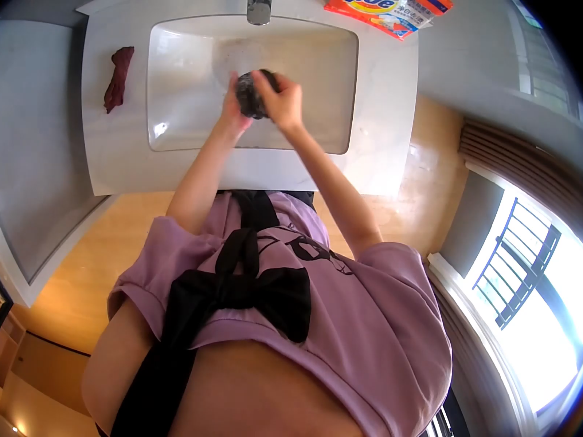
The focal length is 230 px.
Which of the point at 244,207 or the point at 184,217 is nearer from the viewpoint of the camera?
the point at 184,217

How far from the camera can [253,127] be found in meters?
0.507

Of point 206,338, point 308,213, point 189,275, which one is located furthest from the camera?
point 308,213

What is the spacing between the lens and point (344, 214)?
35.6cm

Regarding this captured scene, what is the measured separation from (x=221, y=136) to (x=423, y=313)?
385 mm

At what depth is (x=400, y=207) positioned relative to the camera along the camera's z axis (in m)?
1.587

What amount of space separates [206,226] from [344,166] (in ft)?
1.075

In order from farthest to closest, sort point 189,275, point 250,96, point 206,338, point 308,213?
point 308,213
point 250,96
point 189,275
point 206,338

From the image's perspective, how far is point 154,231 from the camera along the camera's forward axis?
0.276 meters

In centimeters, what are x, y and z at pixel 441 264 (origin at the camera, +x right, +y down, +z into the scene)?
(149.6, 41.1, 181.1)

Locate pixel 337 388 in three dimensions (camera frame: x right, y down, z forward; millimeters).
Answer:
(41, 129, 134)

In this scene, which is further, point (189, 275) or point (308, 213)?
point (308, 213)

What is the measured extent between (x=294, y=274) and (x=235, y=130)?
0.283 meters

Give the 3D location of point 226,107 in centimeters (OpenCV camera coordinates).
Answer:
(-11.1, -20.3, 35.7)

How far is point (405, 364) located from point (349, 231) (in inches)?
9.37

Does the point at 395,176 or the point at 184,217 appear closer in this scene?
the point at 184,217

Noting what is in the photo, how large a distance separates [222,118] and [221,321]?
0.331 metres

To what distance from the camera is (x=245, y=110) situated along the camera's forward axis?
0.369m

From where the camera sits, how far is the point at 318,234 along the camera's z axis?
1.525ft

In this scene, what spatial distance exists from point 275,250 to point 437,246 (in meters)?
2.246

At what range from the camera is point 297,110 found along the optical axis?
1.081 ft

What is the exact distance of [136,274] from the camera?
183 mm

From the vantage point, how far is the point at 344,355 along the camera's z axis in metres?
0.163
